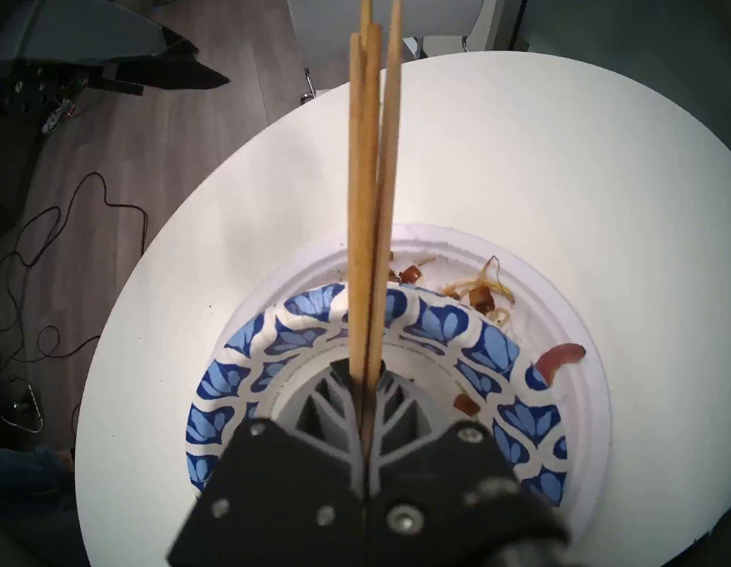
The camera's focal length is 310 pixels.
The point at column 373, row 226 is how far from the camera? 9.6 centimeters
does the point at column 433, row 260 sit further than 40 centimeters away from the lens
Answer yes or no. No
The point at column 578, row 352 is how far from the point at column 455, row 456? 15.6 centimeters
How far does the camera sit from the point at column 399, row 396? 10.0 centimeters
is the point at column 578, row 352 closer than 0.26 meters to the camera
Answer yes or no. Yes
